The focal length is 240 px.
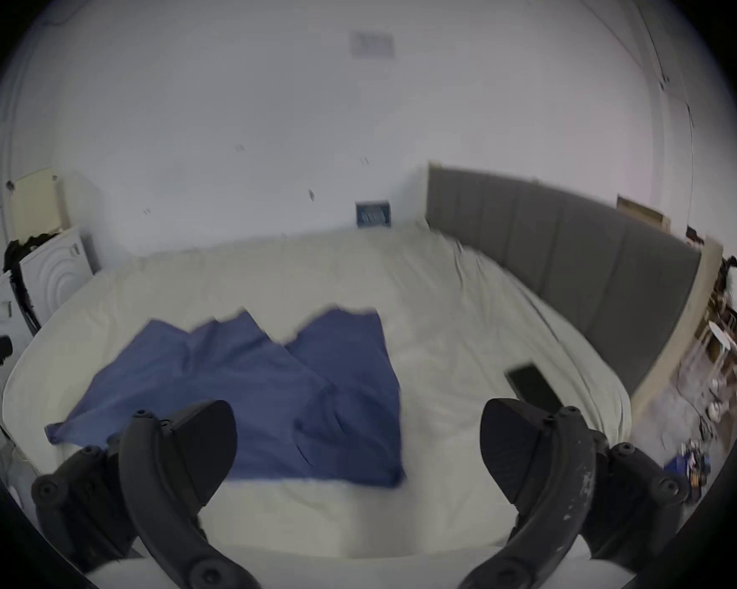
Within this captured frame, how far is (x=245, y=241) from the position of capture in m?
1.029

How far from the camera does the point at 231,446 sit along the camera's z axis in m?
0.074

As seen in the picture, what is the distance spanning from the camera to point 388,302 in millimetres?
574

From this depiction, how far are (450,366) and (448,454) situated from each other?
16.5 centimetres

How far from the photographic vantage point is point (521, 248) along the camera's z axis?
53.9 centimetres

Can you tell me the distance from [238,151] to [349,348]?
108.6 cm

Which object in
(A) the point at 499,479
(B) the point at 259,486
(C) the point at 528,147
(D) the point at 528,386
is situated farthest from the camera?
(C) the point at 528,147

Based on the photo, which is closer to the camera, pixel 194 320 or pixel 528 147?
pixel 194 320

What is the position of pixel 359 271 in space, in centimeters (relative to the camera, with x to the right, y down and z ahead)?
(-2.8, -6.8, 71.3)

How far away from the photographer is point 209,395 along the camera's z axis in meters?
0.334

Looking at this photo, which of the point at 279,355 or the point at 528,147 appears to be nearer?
the point at 279,355

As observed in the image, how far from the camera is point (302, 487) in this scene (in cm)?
23.5

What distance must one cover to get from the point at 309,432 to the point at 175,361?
1.111ft

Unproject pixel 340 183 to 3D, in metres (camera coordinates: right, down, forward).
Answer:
(-0.135, -0.548, 1.086)

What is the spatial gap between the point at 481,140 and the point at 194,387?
5.254 ft

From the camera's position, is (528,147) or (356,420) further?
(528,147)

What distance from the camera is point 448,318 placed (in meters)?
0.512

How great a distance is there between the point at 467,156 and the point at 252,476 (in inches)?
59.99

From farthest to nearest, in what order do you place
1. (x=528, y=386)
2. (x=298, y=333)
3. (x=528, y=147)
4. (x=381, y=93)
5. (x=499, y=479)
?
(x=528, y=147) > (x=381, y=93) > (x=298, y=333) > (x=528, y=386) > (x=499, y=479)

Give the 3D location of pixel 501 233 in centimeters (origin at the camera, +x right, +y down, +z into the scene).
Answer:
(38.8, -17.5, 60.9)

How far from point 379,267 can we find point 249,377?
496mm

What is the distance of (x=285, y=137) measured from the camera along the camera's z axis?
918mm

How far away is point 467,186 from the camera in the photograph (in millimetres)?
747
